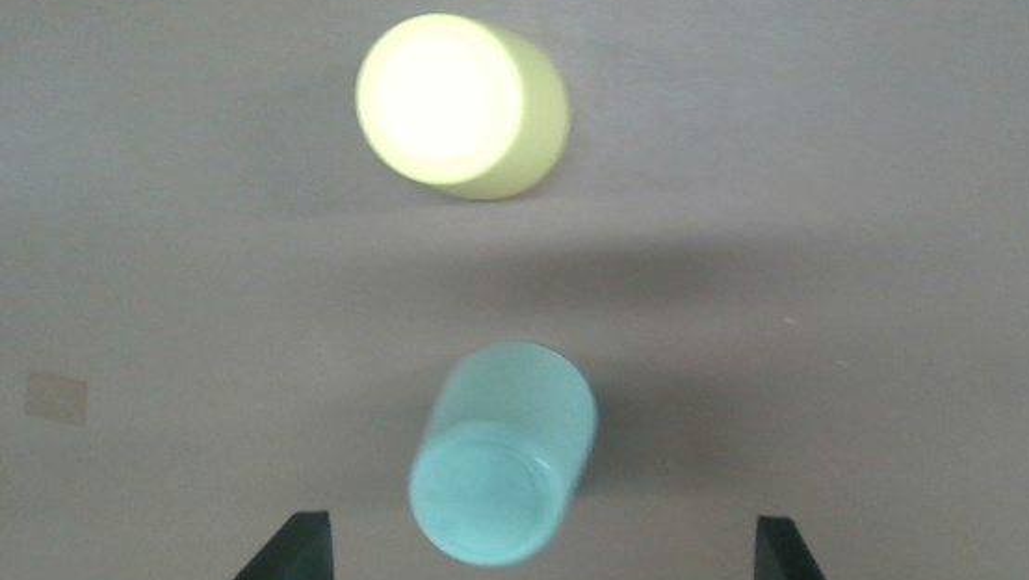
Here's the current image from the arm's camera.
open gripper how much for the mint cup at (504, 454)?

6.2 centimetres

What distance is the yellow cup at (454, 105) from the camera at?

24.0 centimetres

